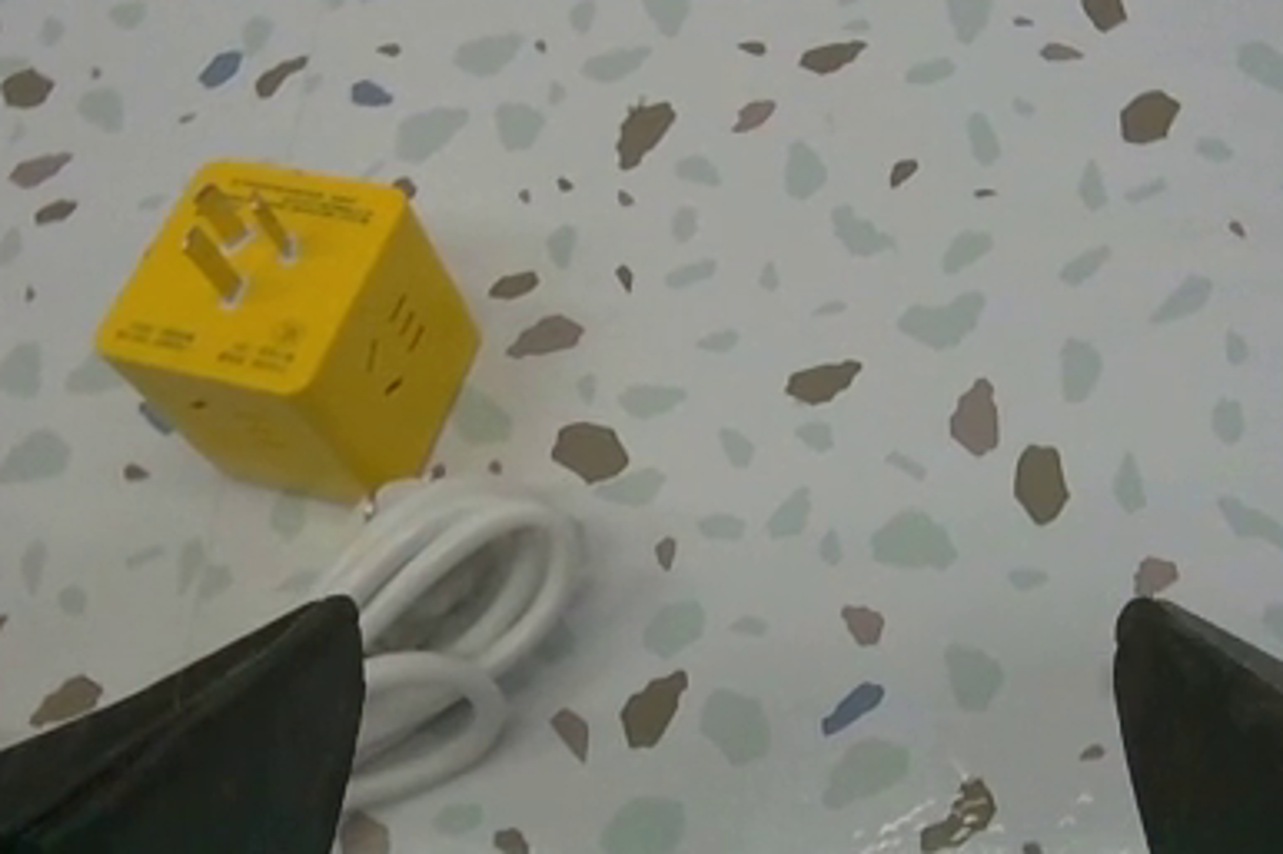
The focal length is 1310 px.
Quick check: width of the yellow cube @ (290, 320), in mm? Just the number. 80
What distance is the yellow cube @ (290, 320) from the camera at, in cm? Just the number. 29.3
